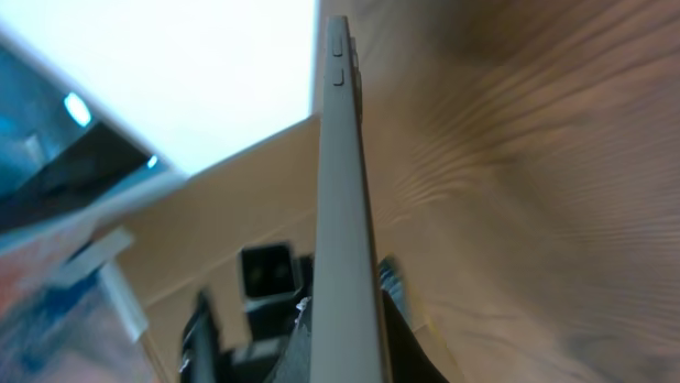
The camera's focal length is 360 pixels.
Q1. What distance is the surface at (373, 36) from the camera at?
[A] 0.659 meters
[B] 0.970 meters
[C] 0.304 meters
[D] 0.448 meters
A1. D

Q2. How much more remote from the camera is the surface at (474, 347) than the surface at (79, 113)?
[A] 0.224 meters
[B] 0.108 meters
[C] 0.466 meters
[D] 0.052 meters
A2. B

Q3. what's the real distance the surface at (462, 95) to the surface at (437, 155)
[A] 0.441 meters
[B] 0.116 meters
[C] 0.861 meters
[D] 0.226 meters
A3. B

